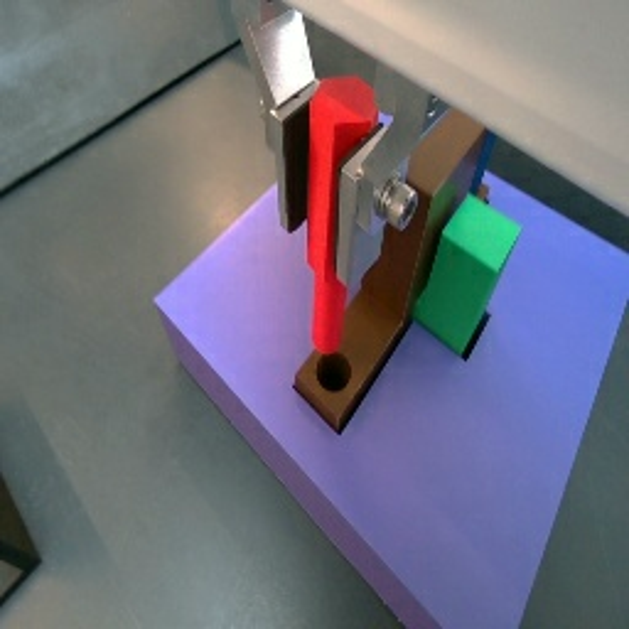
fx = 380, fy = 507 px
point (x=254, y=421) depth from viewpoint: 0.213 meters
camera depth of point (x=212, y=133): 0.412 meters
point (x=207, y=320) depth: 0.234 meters
